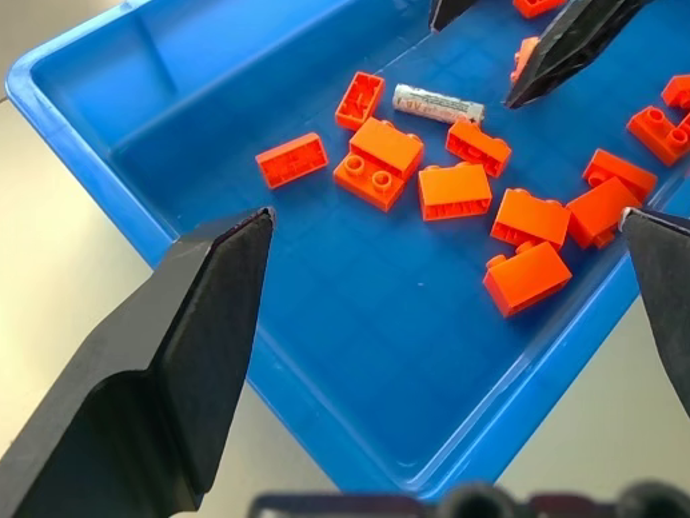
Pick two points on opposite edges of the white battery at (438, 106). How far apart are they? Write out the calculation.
Real size ≈ 4.4 cm
Edges: (394, 95), (483, 118)
Size in pixels = √((483 − 394)² + (118 − 95)²) = 92 px
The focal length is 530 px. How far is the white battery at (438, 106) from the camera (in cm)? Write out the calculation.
Distance from the camera = focal length × real size / size in pixels = 530 × 4.4 / 92 = 25.3 cm
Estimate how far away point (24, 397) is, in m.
0.188
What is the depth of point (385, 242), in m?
0.224
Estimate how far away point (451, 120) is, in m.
0.250
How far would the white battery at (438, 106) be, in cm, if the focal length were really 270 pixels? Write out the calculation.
Distance from the camera = focal length × real size / size in pixels = 270 × 4.4 / 92 = 12.9 cm
